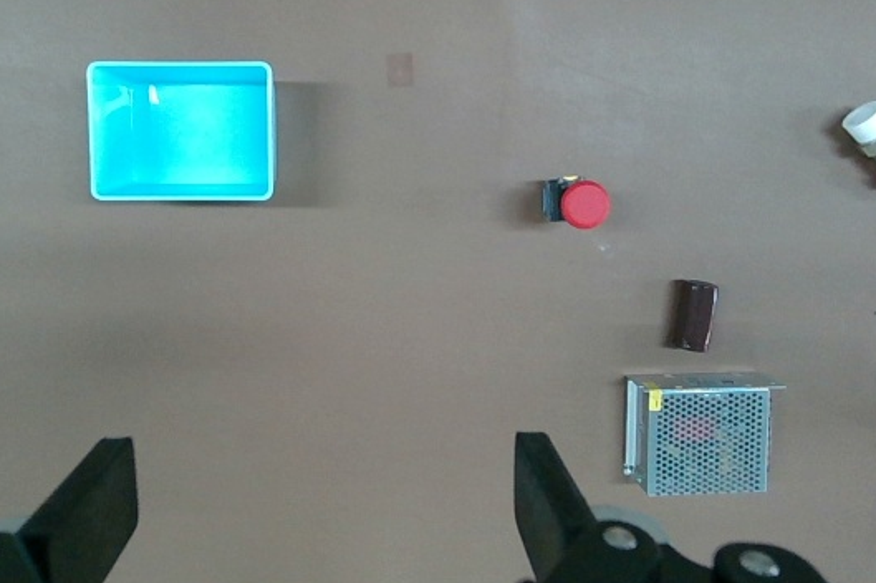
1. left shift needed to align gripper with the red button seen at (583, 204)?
no
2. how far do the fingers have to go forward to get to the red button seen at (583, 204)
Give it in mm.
349 millimetres
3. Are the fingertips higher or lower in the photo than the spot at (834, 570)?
higher
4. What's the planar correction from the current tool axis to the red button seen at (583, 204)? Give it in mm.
right by 180 millimetres; up by 34 millimetres
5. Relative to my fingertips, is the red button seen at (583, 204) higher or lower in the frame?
higher
